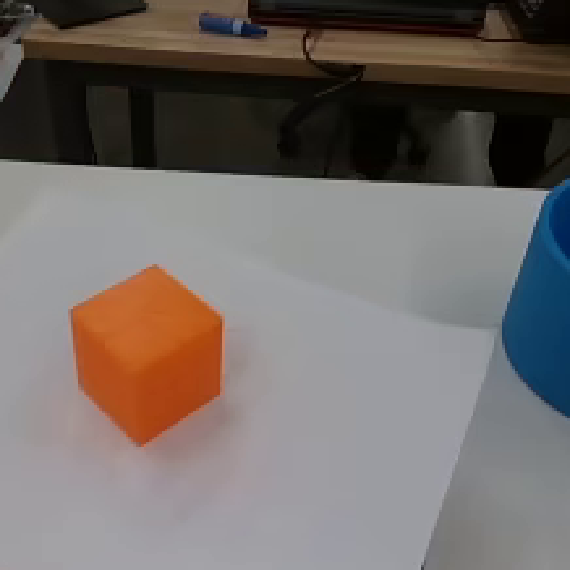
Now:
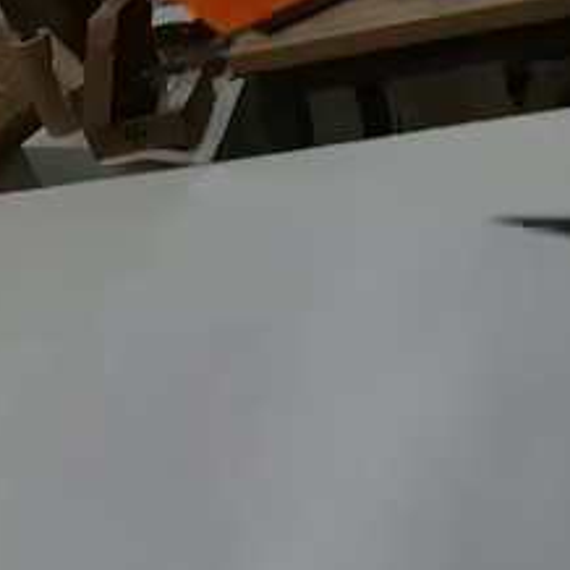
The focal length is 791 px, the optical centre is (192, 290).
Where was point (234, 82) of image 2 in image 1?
[17, 46]
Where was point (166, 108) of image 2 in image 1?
out of view
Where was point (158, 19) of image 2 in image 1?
out of view
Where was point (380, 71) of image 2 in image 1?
[150, 83]
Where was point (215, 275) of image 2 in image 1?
[17, 260]
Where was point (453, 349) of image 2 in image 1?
hidden
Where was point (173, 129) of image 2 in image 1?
out of view
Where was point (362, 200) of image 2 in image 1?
[128, 219]
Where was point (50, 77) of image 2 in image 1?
out of view
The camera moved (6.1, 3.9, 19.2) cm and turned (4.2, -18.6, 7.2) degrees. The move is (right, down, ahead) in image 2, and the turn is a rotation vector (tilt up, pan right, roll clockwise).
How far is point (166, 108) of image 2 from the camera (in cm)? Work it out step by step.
Match in image 1: out of view, so can't triangulate
Depth: about 143.0 cm
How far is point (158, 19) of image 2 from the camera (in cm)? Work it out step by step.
Match in image 1: out of view, so can't triangulate
Depth: about 160.1 cm
